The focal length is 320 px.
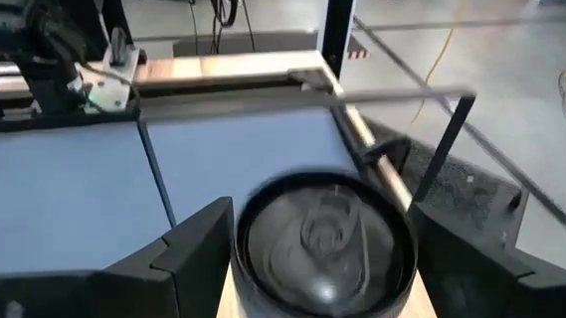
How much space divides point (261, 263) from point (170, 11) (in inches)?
129.95

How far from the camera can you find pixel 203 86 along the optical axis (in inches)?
19.59

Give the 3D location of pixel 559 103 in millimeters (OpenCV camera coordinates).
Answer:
(1849, -370, 2074)

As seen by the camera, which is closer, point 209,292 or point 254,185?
point 209,292

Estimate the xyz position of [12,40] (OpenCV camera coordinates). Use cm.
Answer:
(-28.2, -12.4, 34.5)

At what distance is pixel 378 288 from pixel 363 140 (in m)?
0.34

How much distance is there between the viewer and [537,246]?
1.25m

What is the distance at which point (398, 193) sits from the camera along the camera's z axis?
0.35 m

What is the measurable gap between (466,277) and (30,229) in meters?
0.39

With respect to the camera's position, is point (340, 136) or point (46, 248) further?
point (340, 136)

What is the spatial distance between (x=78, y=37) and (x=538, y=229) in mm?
1686

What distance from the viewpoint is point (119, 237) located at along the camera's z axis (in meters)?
0.32

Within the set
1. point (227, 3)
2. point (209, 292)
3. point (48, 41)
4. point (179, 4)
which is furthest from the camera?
point (179, 4)

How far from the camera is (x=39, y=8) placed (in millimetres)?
354

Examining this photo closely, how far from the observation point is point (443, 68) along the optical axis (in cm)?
240.6

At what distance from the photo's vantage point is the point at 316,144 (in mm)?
429

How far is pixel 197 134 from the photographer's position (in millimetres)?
437

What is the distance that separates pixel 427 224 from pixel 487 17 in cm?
407.4

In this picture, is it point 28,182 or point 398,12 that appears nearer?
point 28,182

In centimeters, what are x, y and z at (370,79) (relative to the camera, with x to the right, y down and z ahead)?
(61.2, -55.2, 224.0)

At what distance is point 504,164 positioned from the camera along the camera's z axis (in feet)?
5.32

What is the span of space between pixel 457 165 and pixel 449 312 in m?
0.81

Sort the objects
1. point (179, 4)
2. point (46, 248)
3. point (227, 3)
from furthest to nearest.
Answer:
point (179, 4)
point (227, 3)
point (46, 248)
